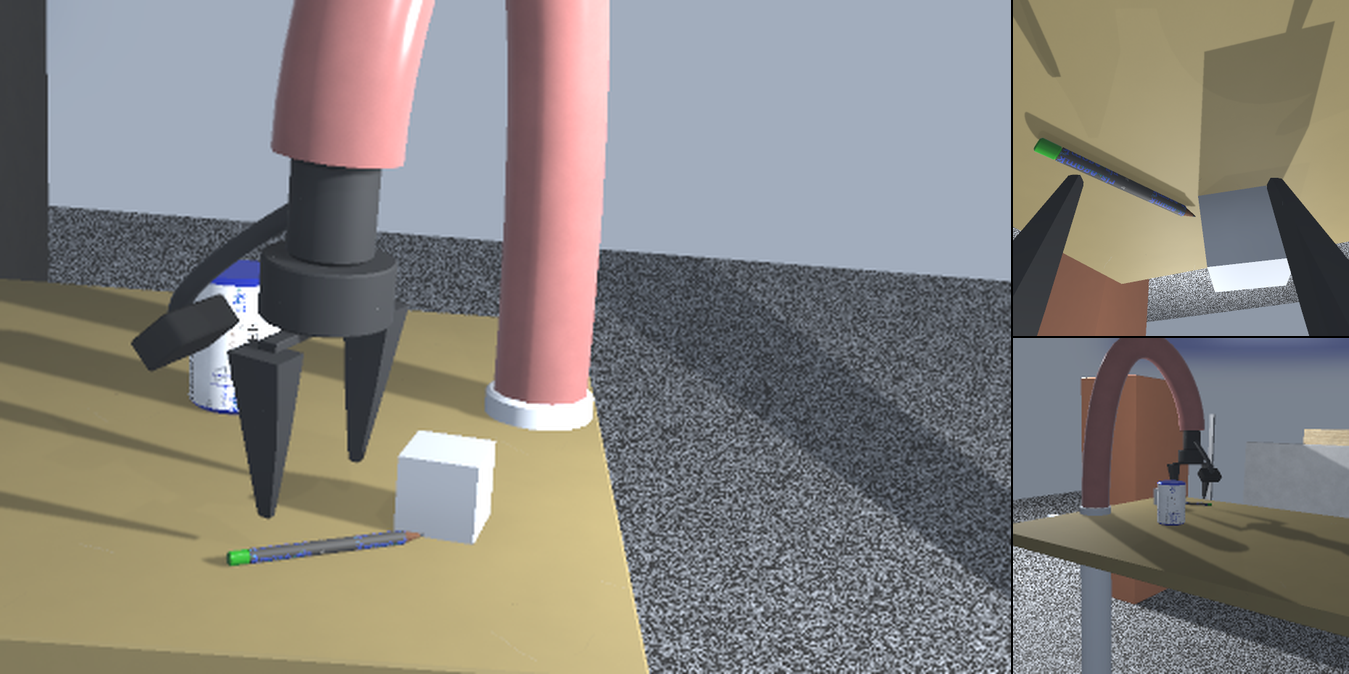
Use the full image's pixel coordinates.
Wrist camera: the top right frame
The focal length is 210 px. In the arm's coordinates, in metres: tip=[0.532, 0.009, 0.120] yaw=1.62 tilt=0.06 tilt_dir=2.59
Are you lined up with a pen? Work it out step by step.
Pen: pixel (1108, 176)
Where the gripper would land: (1174, 148)
Offset right in the picture: about -0.044 m
Offset up in the picture: about -0.018 m
Picture right, in the arm's axes = (cos(yaw), sin(yaw)) = (cos(1.62), sin(1.62)) = (-0.049, 0.999)
Picture up, in the arm's axes = (-sin(yaw), cos(yaw)) = (-0.999, -0.049)
Move = offset right * picture right + offset up * picture up = -0.044 * (-0.049, 0.999) + (-0.018) * (-0.999, -0.049) = (0.020, -0.043) m
New position = tip + move = (0.532, 0.009) + (0.020, -0.043) = (0.552, -0.034) m
Length of the move = sqrt(0.020^2 + (-0.043)^2) = 0.047 m
Lined up (within 0.02 m)? 0.047 >= 0.02, so no
